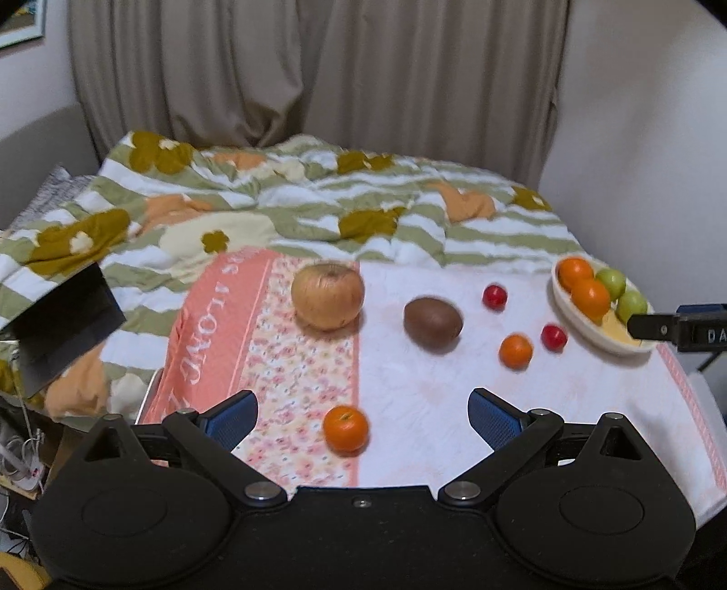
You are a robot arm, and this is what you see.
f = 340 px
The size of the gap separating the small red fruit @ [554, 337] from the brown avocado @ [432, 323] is 111 mm.
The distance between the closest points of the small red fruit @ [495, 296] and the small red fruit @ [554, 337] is 57 mm.
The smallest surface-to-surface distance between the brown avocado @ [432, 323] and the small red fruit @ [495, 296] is 75 mm.
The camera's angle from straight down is 48 degrees.
